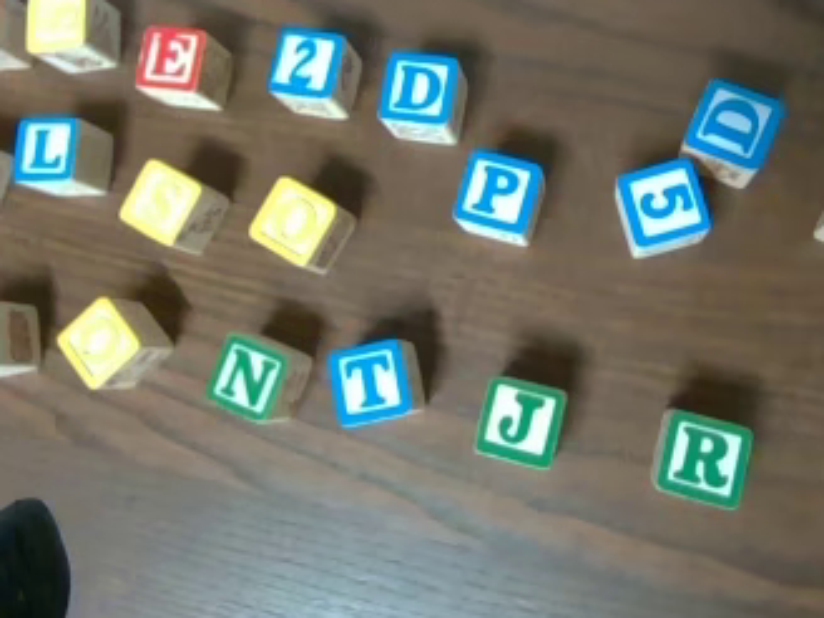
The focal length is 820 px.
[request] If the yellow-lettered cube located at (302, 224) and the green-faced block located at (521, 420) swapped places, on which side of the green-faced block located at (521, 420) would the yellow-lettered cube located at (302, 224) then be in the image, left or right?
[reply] right
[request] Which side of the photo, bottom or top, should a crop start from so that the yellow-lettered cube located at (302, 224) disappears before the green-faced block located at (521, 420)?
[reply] top
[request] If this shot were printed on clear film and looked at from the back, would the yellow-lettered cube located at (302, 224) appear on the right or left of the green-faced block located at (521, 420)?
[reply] right
